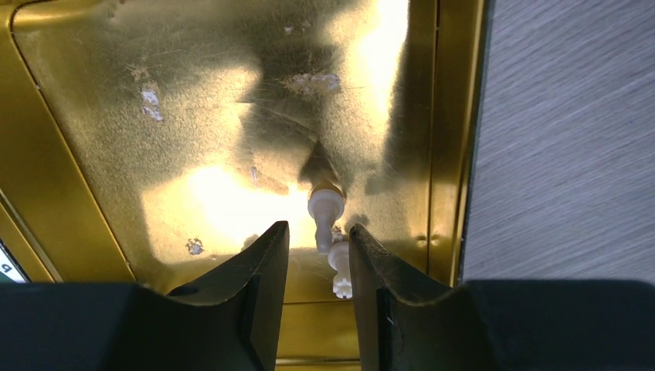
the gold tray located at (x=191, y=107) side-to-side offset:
left 55 millimeters
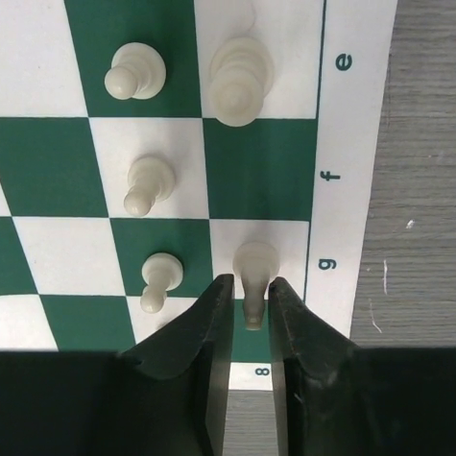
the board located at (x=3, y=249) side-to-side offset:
left 96 millimeters
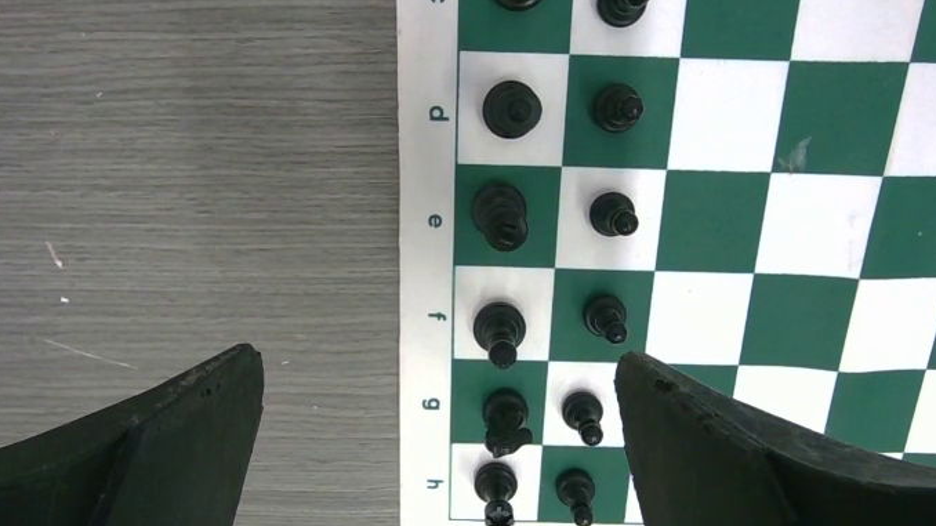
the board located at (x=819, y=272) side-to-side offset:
right 140 millimeters
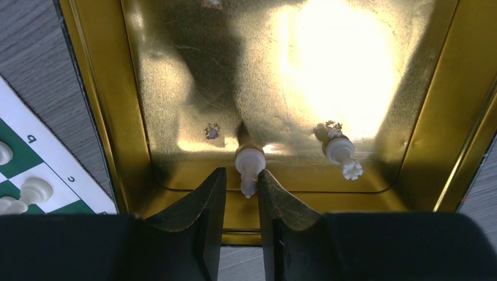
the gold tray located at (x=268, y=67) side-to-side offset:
right 16 millimeters
